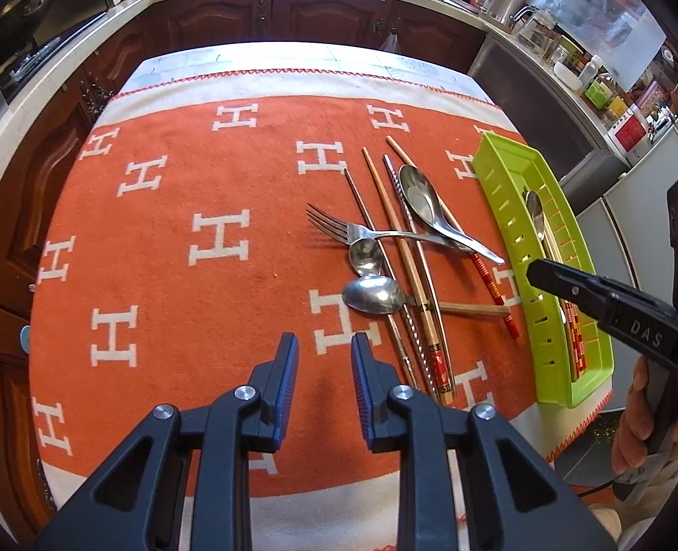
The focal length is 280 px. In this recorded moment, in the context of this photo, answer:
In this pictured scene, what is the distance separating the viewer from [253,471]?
0.139 m

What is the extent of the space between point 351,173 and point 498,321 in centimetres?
19.0

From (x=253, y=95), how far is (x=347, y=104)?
112 mm

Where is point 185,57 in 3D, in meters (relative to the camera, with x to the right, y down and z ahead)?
(-0.248, -0.358, 0.290)

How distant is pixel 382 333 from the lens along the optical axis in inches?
7.52

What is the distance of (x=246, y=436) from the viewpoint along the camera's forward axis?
6.5 centimetres

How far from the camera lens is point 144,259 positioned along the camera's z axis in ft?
0.567

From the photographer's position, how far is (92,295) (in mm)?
152

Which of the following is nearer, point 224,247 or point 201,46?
point 224,247

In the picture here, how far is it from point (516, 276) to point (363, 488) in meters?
0.233

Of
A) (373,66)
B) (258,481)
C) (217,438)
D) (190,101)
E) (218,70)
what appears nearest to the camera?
(217,438)

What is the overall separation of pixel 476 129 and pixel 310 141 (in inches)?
10.26

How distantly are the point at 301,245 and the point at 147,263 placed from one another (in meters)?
0.122

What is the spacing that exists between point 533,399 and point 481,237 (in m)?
0.170

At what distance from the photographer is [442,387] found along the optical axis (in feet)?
0.577

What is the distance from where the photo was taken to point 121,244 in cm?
17.2

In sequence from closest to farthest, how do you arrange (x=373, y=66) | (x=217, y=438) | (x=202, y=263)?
1. (x=217, y=438)
2. (x=202, y=263)
3. (x=373, y=66)

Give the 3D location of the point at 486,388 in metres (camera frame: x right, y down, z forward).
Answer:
(0.122, 0.093, 0.189)

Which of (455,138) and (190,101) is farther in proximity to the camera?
(455,138)

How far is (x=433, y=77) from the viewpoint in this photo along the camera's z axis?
0.382 m

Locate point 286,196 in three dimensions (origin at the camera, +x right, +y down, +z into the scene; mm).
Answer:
(-43, -65, 216)

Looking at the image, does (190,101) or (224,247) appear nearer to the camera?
(224,247)

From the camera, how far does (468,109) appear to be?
13.79 inches
